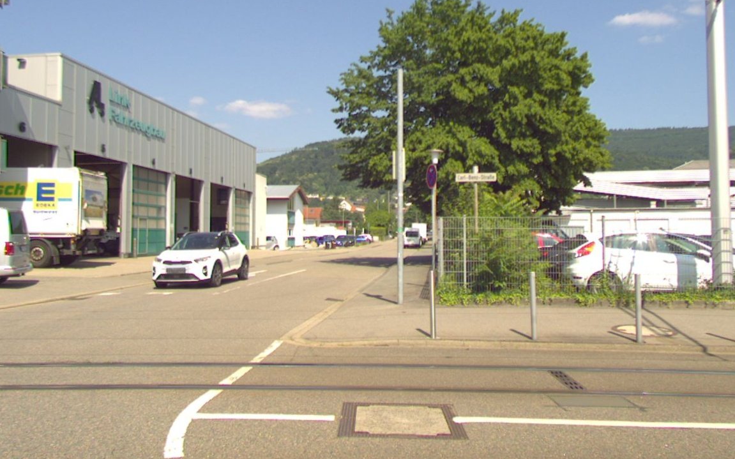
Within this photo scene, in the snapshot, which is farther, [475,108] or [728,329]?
[475,108]

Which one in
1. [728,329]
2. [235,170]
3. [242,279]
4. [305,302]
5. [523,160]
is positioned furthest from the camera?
[235,170]

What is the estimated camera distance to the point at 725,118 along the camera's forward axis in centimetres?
1170

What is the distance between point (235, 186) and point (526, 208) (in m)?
36.8

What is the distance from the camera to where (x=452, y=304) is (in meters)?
11.8

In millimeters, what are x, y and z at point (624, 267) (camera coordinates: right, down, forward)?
(5106, 718, 12882)

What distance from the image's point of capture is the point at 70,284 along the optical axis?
18.2m

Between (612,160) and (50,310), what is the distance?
24127mm

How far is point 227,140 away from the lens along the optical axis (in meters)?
47.3

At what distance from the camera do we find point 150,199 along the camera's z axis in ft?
115

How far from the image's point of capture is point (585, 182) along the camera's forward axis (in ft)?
96.7

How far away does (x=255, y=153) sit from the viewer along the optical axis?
54.6 metres

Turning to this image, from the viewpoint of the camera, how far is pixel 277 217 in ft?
217

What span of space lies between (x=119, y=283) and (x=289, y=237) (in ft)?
160

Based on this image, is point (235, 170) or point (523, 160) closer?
point (523, 160)

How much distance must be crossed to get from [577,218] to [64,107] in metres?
36.3

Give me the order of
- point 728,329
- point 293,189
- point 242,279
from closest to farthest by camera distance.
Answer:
point 728,329
point 242,279
point 293,189

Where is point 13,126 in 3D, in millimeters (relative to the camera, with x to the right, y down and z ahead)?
(-13193, -3720, 23217)

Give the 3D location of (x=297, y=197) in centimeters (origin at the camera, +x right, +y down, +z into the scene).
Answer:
(-783, -350, 7144)

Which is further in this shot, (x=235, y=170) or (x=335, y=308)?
(x=235, y=170)

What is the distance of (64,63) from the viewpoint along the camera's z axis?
2639cm

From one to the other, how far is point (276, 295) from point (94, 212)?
12.0 meters

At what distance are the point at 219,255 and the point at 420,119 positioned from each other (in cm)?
1622
